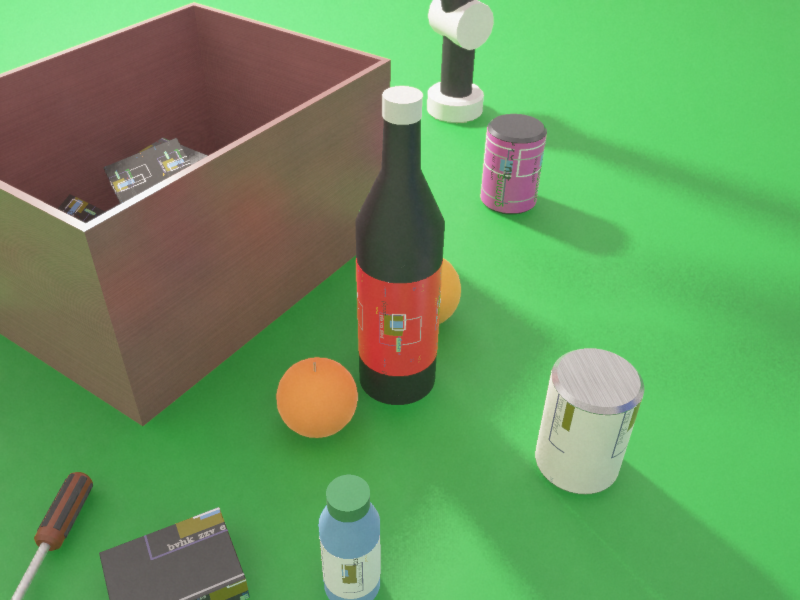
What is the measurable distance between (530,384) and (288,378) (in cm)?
24.4

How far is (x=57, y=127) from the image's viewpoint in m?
0.853

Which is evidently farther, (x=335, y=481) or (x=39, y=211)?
(x=39, y=211)

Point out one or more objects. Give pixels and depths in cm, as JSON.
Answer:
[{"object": "box", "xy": [177, 563], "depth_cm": 57.3}]

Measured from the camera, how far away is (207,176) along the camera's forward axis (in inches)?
25.93

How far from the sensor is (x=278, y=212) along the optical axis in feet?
2.500

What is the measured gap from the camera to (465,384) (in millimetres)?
760

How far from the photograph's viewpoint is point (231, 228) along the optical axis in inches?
27.99

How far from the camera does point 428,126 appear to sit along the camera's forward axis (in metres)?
1.181

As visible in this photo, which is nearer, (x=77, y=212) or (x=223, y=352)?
(x=223, y=352)

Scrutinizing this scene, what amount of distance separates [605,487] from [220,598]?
0.329 metres

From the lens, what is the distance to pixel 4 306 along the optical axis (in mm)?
755

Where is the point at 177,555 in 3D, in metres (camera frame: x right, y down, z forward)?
(-0.168, 0.193, 0.578)

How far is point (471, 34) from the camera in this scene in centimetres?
110.7

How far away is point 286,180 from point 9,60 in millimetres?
883

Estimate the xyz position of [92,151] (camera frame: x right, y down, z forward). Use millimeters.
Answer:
(-363, -175, 903)

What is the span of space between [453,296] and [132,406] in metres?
0.329

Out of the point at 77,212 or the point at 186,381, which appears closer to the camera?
the point at 186,381
